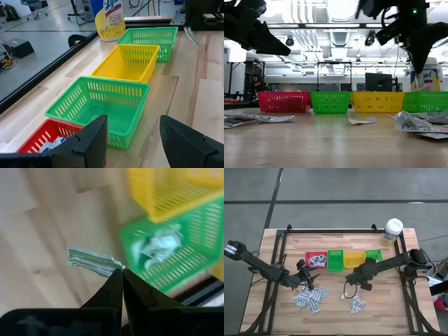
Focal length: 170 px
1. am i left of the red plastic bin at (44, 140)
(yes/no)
no
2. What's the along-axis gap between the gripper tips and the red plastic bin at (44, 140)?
That'd be 11.4 cm.
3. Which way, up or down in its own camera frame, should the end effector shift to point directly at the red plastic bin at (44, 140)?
Down, toward the red plastic bin at (44, 140).
